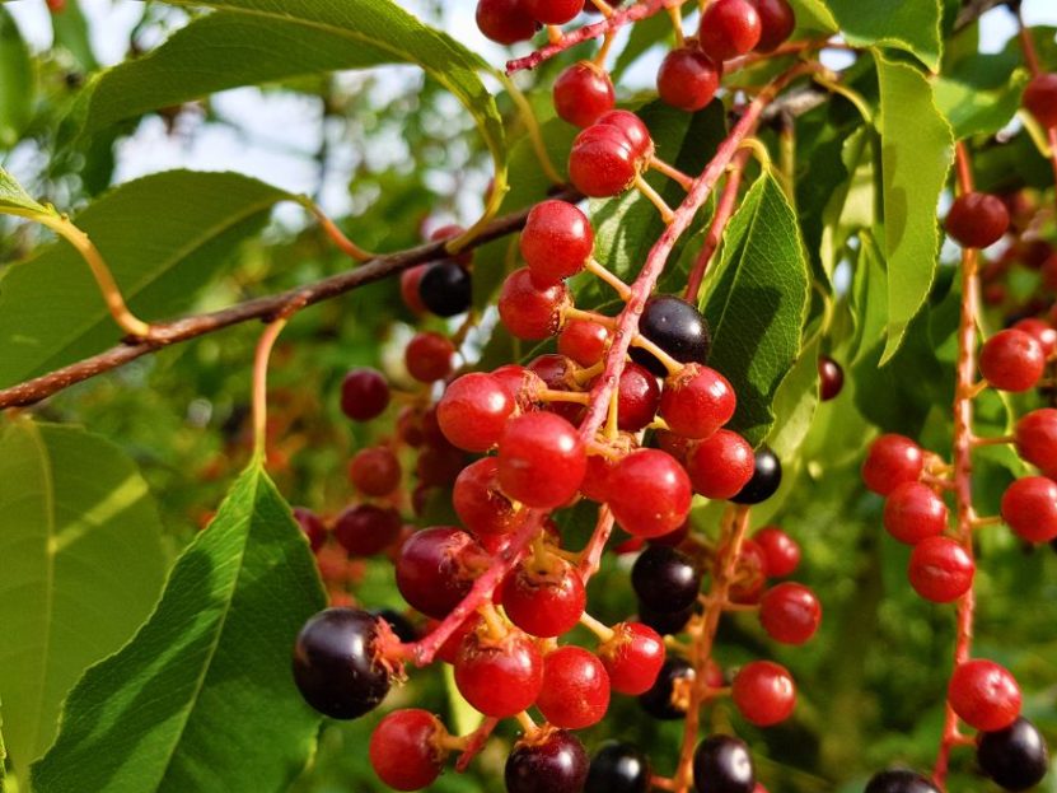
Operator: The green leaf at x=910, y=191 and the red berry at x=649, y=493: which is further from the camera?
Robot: The green leaf
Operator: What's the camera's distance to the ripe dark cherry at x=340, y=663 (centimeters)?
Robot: 13.0 centimeters
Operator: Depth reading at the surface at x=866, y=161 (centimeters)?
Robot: 20.6 centimeters
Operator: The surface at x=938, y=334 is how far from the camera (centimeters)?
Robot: 21.7 centimeters
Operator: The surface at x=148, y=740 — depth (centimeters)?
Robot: 16.9 centimeters
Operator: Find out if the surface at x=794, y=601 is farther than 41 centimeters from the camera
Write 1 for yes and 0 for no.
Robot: 0
